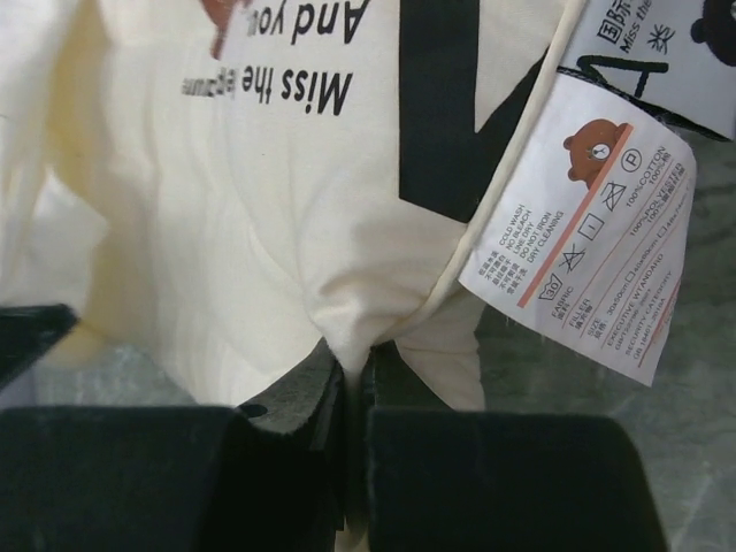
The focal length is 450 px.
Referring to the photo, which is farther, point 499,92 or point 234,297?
point 234,297

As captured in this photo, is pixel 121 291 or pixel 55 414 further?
pixel 121 291

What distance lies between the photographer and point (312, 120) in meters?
0.112

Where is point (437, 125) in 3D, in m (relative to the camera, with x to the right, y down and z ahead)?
(0.013, -0.032, 0.096)

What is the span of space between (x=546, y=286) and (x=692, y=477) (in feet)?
0.495

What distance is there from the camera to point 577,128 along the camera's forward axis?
0.091m

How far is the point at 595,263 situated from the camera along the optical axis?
0.325 ft

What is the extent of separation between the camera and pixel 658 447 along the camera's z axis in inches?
7.56

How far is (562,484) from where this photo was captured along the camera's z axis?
0.030 metres

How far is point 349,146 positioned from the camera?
4.13 inches

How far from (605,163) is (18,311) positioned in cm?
25.5

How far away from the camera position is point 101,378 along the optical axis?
19.19 inches

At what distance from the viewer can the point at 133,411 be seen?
34 millimetres

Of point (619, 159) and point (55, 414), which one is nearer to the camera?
point (55, 414)

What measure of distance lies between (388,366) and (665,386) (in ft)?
0.495

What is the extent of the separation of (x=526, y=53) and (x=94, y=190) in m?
0.257

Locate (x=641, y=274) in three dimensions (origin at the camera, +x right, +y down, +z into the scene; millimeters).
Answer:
(61, 0, 104)

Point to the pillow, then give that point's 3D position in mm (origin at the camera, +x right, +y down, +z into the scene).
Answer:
(266, 230), at (-33, -13, 136)
